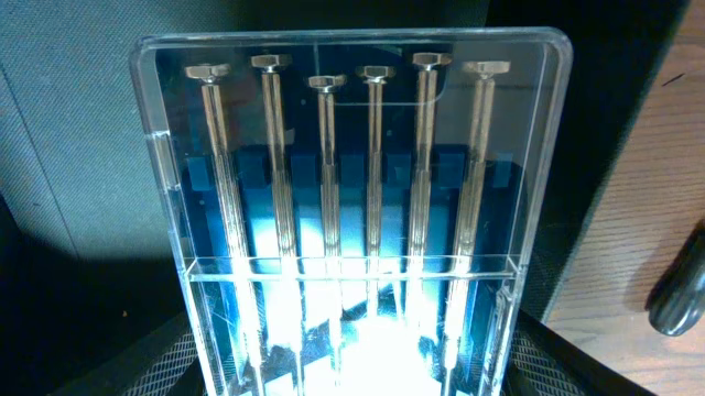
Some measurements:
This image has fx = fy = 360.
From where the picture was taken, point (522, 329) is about 75mm away.
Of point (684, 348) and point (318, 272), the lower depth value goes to point (318, 272).
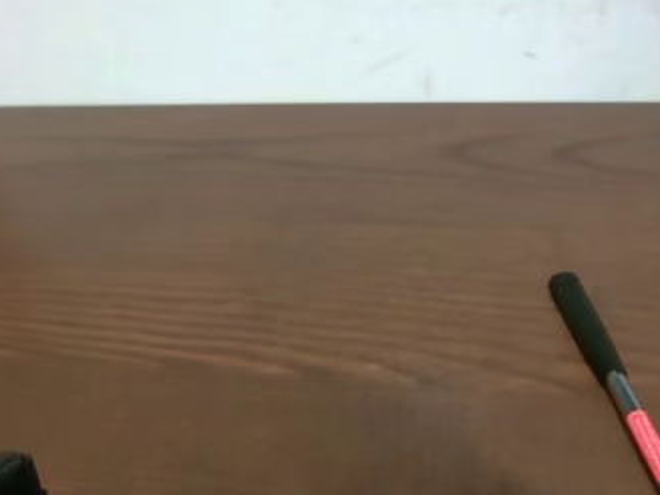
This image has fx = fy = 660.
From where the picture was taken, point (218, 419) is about 320mm away.
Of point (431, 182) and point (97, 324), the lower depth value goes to point (97, 324).
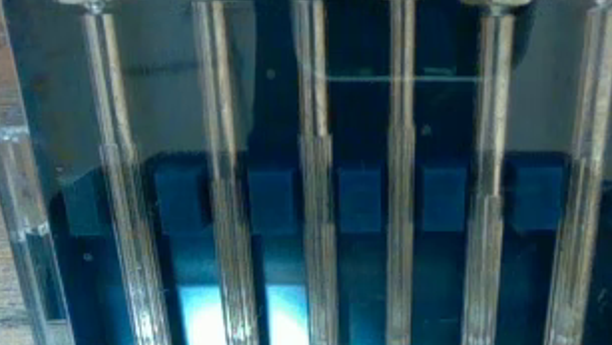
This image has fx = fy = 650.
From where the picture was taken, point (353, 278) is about 66mm away.
